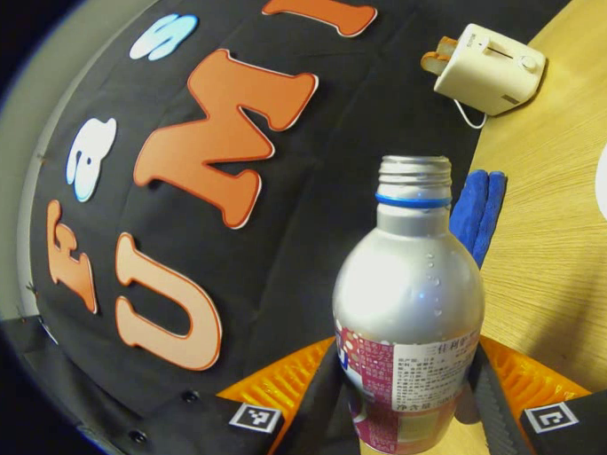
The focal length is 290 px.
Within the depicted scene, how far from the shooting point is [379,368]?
0.089m

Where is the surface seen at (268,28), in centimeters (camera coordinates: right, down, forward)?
(-12.1, -46.1, 46.2)

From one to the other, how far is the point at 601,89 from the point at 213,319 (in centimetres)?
62.7

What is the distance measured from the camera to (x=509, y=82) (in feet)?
0.851

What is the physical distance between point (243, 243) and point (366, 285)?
0.368m

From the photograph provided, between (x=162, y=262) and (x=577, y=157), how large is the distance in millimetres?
593

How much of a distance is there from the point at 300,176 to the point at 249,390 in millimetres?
380

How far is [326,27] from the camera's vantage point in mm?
456

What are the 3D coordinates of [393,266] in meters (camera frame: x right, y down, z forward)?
(0.029, 0.014, 0.087)

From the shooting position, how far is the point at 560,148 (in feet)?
0.623

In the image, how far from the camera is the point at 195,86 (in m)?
0.457

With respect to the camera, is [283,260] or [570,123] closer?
[570,123]

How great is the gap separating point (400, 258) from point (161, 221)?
1.537ft

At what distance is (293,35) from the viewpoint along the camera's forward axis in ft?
1.500

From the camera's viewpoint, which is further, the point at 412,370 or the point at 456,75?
the point at 456,75

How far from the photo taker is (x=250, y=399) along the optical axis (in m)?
0.090

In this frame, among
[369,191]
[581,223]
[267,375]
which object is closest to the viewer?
[267,375]

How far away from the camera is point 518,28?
360 mm

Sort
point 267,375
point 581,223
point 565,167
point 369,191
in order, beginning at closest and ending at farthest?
point 267,375 → point 581,223 → point 565,167 → point 369,191

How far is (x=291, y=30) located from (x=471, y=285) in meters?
0.618

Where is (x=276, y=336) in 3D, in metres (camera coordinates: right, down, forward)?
(-0.055, 0.198, 0.437)

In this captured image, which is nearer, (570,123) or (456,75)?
(570,123)

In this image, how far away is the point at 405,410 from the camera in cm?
9.0
